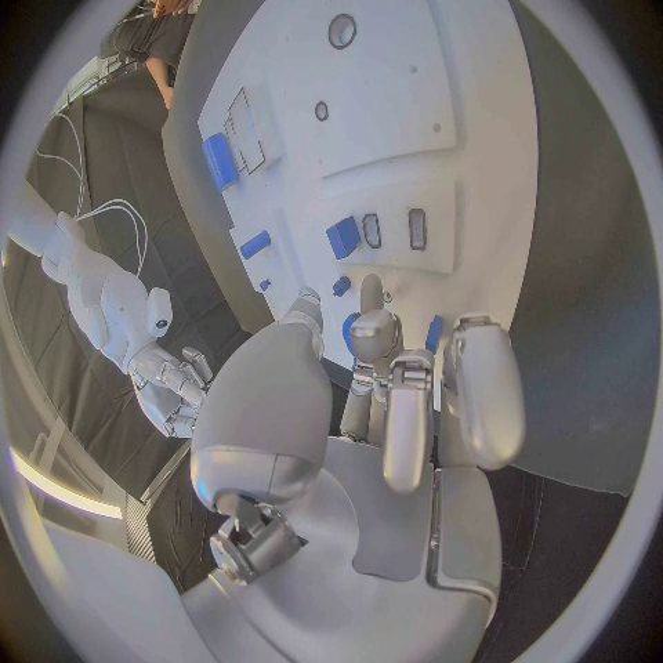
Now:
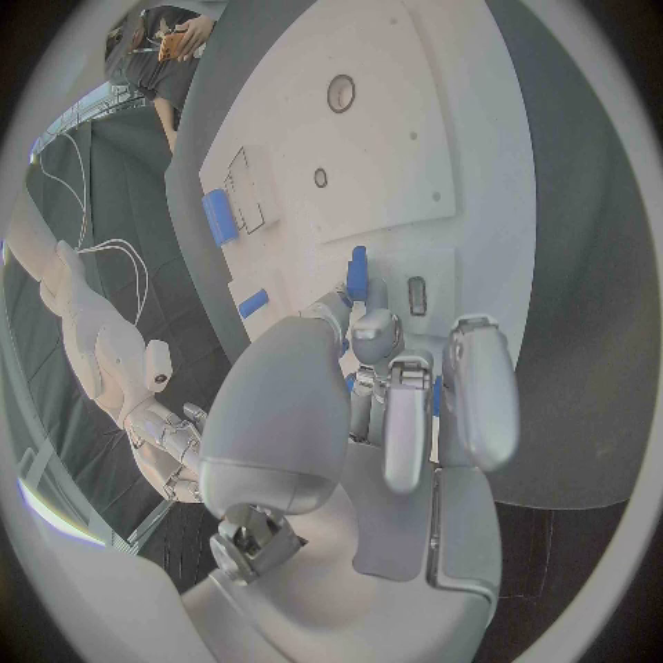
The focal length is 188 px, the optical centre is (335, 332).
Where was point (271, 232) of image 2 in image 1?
[272, 171]
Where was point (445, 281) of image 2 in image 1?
[445, 214]
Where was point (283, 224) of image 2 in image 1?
[284, 161]
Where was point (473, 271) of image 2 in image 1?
[474, 207]
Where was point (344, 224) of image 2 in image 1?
[345, 156]
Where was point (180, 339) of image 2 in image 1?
[183, 293]
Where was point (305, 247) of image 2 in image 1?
[306, 183]
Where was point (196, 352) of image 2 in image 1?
[200, 306]
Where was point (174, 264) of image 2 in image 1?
[175, 220]
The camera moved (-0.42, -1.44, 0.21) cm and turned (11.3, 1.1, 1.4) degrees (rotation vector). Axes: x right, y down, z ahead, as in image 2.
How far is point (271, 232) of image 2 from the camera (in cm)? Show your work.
In image 1: (272, 171)
Lens distortion: too large to triangulate
Depth ≈ 19.3 cm
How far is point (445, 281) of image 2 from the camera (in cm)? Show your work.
In image 1: (445, 214)
Lens distortion: too large to triangulate
Depth ≈ 10.6 cm
